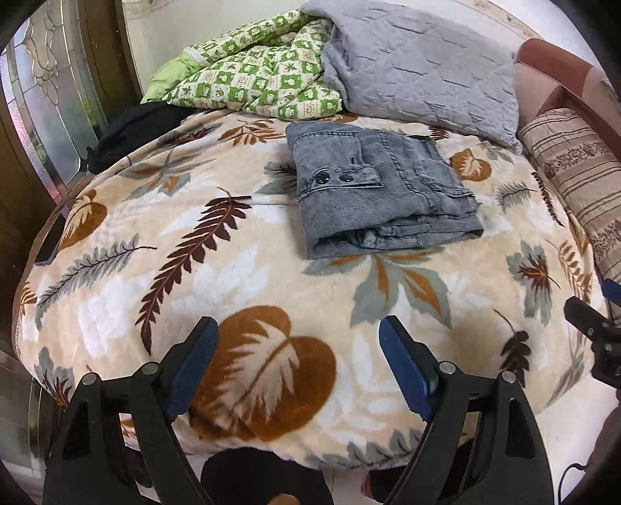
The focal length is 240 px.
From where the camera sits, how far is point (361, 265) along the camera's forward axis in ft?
0.766

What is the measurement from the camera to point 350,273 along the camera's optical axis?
22.7 cm

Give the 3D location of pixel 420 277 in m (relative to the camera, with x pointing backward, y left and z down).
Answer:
(-0.221, -0.125, 0.024)

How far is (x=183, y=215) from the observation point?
287mm

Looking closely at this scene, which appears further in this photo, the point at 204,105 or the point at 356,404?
the point at 204,105

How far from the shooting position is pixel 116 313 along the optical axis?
197 millimetres

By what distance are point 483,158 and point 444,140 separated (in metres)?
0.110

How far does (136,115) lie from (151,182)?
29.2 cm

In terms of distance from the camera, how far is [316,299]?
21.0 centimetres

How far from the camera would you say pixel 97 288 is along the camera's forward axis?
0.709ft

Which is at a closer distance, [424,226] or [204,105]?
[424,226]

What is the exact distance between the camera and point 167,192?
0.321 metres

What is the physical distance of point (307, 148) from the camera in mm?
261

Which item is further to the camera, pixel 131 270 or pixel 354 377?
pixel 131 270

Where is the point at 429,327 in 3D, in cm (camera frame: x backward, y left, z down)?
(-18.8, -11.9, 6.8)

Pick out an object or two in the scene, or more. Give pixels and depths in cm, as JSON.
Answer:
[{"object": "bed", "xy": [272, 295], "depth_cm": 21.2}]

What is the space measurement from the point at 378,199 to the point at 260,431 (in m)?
0.226

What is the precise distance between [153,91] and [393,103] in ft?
2.159
